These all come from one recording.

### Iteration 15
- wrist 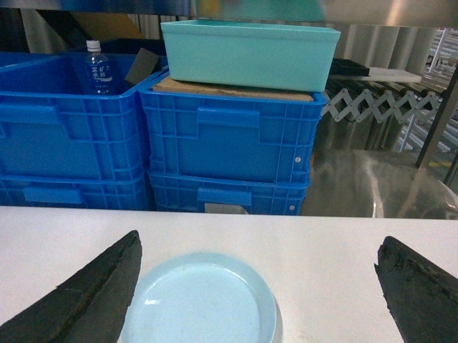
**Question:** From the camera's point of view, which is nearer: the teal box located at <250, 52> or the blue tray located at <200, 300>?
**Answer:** blue tray

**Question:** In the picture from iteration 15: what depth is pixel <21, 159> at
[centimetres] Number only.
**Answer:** 50.2


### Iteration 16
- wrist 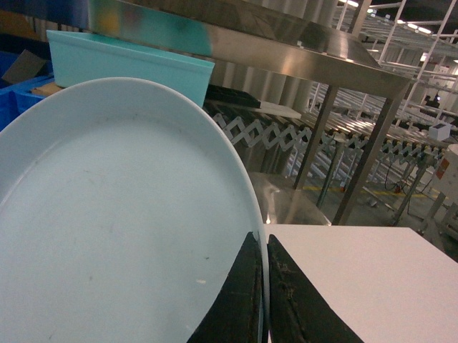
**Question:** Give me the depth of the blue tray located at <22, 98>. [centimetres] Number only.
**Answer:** 48.6

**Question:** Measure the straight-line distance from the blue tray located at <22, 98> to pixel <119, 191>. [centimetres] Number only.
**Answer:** 48.3

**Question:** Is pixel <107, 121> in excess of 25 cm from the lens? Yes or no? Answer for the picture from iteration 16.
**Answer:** no


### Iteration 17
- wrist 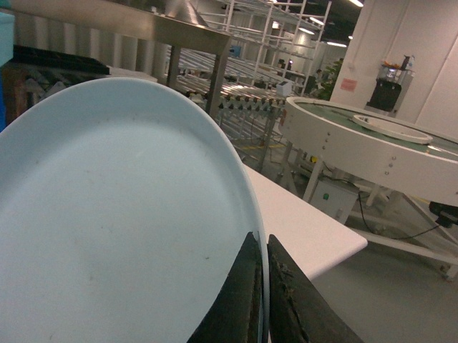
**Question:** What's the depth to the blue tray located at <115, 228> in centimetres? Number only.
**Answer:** 13.3

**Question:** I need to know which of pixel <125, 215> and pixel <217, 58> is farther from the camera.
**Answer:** pixel <217, 58>

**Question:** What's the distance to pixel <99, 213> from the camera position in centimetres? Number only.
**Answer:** 13.8

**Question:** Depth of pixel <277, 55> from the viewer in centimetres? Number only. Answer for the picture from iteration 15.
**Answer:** 49.4

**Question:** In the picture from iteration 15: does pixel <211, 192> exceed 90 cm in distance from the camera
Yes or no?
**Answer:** no


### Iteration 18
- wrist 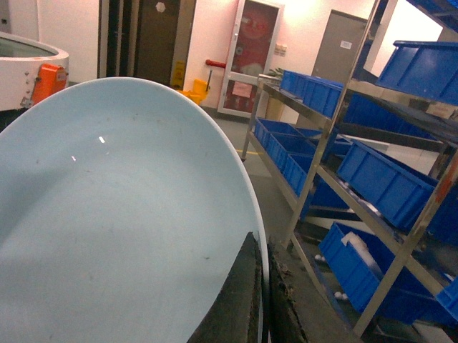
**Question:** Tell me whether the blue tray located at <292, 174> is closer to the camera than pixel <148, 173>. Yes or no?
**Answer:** no


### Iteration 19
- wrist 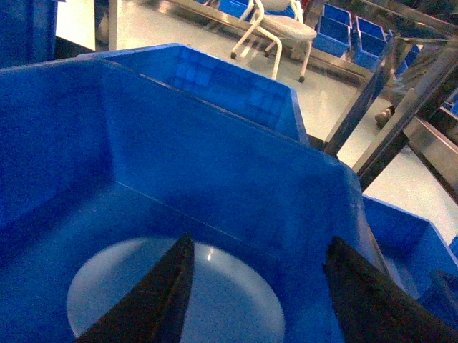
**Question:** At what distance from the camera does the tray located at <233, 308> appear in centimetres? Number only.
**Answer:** 31.4

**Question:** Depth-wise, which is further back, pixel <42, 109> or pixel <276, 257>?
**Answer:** pixel <276, 257>

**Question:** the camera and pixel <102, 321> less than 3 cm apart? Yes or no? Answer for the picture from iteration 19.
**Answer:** no

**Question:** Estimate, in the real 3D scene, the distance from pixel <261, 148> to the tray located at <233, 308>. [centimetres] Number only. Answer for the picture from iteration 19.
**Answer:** 18.0

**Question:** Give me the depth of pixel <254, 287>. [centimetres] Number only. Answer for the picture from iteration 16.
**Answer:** 7.4

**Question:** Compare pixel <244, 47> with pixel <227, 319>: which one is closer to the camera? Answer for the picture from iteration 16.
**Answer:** pixel <227, 319>

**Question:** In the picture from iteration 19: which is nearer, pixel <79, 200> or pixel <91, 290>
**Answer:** pixel <91, 290>

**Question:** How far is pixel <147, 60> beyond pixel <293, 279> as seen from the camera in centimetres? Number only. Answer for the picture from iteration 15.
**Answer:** 21.2

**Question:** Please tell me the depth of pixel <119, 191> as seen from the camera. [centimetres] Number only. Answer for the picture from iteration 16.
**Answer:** 13.8

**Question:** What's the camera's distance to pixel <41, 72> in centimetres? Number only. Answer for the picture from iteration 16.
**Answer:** 64.1

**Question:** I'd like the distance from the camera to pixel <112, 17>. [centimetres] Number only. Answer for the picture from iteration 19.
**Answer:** 69.7

